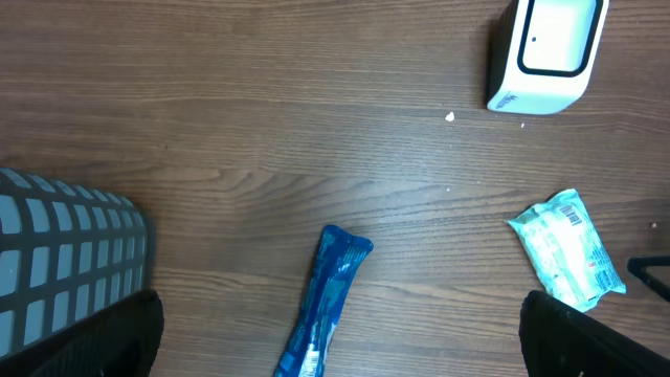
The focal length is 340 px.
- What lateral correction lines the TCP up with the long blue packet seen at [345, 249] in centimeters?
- Right 1.0 cm.
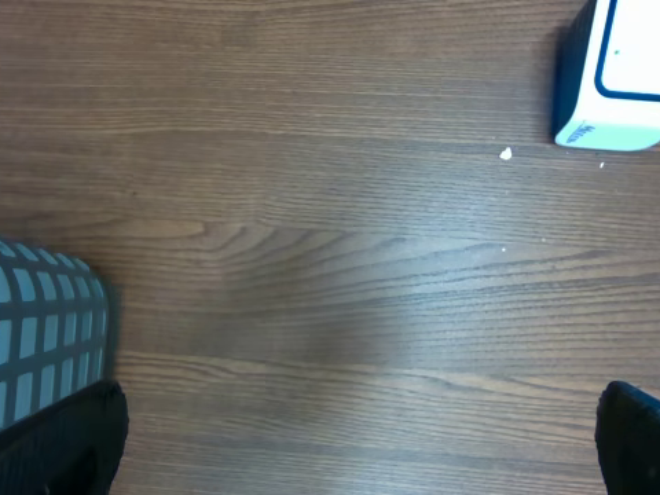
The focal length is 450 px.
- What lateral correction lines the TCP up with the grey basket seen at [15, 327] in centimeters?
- Left 19.7 cm.
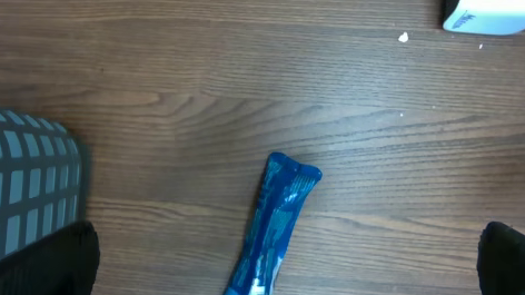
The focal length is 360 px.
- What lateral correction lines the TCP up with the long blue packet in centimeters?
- Right 1.0 cm.
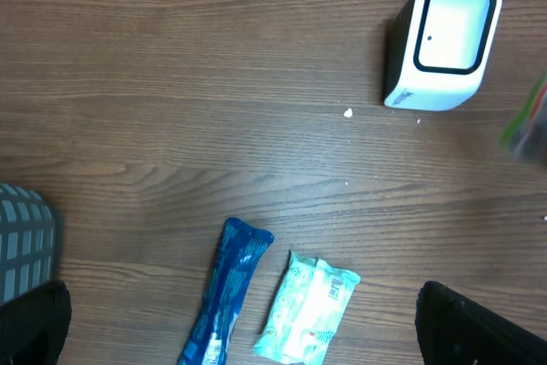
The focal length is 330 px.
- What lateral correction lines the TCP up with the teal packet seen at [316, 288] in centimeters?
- Right 8.8 cm.
